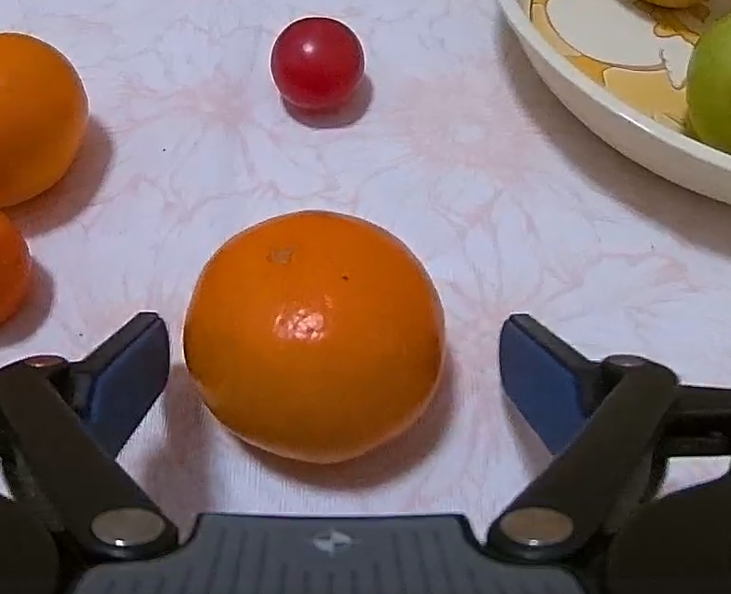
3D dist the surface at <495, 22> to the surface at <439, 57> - 32 mm
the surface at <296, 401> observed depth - 134 mm
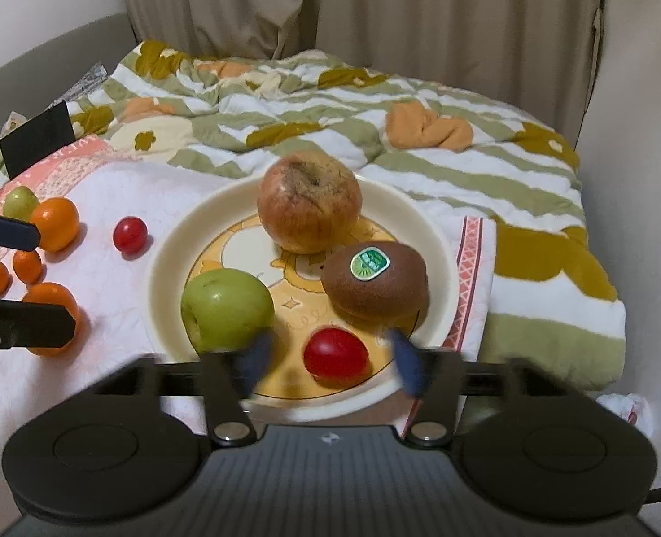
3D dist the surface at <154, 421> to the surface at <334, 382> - 133 mm
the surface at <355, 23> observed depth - 1064 mm
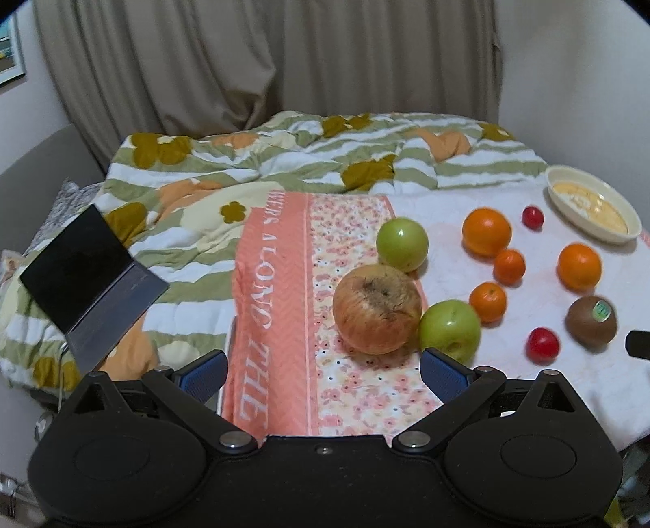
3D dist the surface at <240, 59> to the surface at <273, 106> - 307 mm
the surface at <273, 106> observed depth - 1248 mm
